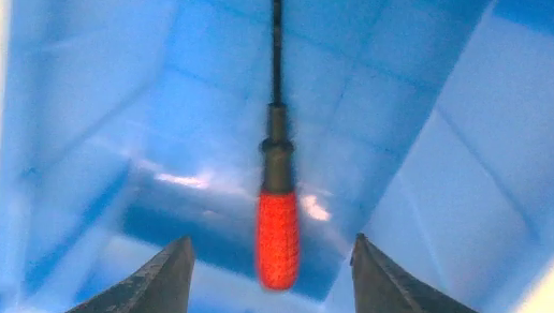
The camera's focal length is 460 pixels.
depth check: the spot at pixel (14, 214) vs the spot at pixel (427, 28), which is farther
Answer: the spot at pixel (427, 28)
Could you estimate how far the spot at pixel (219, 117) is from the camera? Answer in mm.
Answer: 228 mm
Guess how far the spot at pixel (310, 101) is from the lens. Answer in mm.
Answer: 223 mm
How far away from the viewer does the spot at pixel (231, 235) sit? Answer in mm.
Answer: 254 mm
